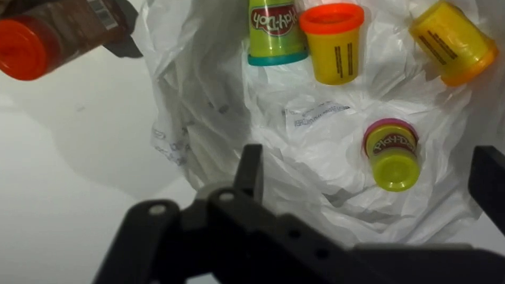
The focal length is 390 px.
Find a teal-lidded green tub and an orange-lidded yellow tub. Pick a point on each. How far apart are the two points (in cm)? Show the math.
Teal-lidded green tub: at (274, 28), depth: about 30.0 cm
Orange-lidded yellow tub: at (449, 42), depth: about 29.1 cm
Difference in the image plane: about 13.2 cm
Depth difference = 30.0 - 29.1 = 0.9 cm
Straight-line distance = sqrt(difference in the image plane^2 + depth difference^2) = sqrt(13.2^2 + 0.9^2) = 13.2 cm
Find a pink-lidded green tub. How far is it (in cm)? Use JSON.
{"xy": [394, 159], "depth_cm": 32.5}
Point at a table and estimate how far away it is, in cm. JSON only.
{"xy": [18, 150], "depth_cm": 43.5}
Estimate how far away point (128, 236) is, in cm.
9.7
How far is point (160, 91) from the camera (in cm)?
26.2
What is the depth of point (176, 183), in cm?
43.3
